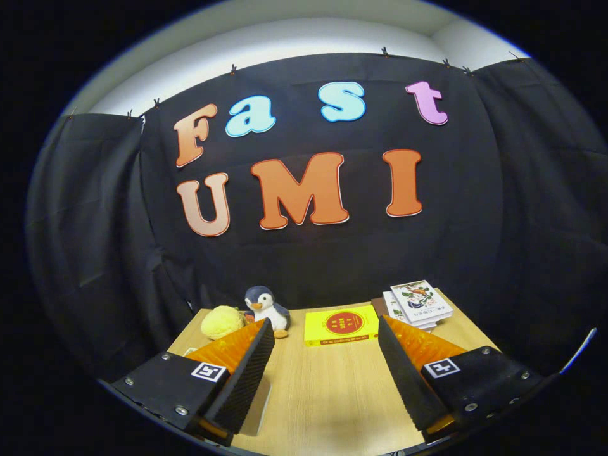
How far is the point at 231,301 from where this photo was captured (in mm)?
1009

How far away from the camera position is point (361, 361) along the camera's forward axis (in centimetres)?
46.1

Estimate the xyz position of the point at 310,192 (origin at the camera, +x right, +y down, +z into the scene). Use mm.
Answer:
(24, -159, 791)

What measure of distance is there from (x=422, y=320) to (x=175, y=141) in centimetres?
138.3

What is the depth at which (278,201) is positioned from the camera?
820 millimetres

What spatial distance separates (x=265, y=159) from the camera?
787 mm

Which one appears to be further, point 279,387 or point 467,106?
point 467,106

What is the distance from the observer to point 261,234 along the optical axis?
2.859ft

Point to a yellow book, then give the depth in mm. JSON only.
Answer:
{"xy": [341, 325], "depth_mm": 607}

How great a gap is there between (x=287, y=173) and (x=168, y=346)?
1258 mm

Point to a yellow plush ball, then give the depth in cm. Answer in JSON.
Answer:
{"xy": [222, 322], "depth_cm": 60.0}

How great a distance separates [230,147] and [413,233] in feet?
2.91

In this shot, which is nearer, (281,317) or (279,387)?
(279,387)

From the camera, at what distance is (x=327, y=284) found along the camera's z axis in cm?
87.6

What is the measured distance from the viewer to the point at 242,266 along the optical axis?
930mm

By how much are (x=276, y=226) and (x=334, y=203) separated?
255mm

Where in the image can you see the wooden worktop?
(323, 392)

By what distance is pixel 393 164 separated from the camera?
28.63 inches

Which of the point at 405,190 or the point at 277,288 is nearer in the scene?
the point at 405,190

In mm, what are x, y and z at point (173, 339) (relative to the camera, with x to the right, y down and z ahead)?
(-796, 732, 873)

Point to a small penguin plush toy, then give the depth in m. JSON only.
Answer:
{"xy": [267, 308], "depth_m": 0.644}
